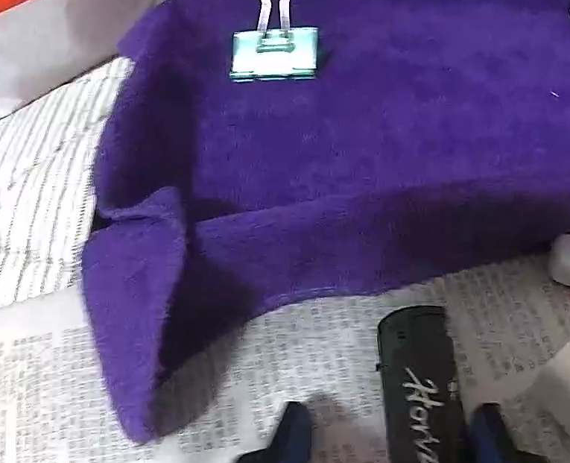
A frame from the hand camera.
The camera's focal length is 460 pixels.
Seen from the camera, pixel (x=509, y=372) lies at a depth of 118 mm.
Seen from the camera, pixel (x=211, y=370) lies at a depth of 137 mm.
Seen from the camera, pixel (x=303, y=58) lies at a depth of 218 mm.
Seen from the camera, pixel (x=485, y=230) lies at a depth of 125 mm.
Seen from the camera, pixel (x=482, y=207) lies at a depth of 118 mm.
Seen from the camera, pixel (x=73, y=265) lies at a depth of 180 mm.
